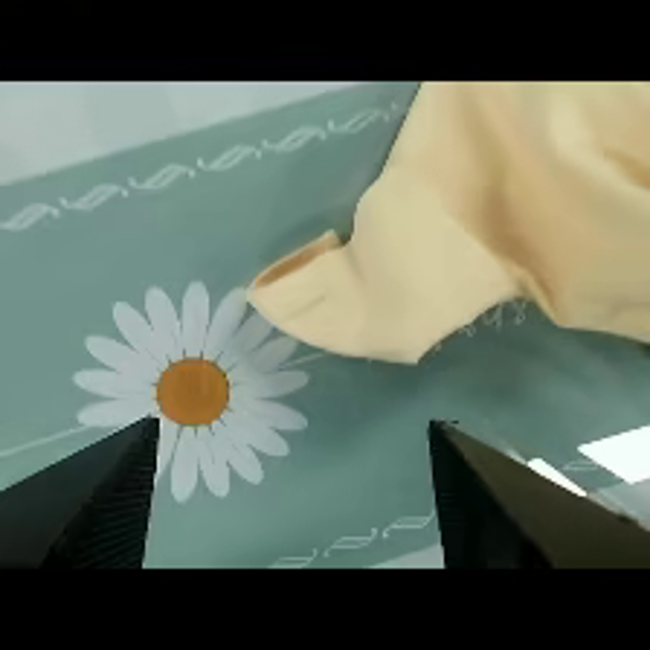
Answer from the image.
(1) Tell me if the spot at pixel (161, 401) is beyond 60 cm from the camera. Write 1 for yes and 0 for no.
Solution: 0
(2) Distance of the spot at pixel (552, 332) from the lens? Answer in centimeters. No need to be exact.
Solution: The depth is 39 cm.
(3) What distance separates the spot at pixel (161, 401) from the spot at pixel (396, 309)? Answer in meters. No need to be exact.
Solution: About 0.13 m.
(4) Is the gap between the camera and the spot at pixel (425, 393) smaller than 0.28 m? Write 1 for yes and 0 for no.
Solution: 0
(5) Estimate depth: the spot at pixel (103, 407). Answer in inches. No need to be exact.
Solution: Looks like 14 in.
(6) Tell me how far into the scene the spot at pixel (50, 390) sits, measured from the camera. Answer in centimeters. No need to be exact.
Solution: Depth: 35 cm.
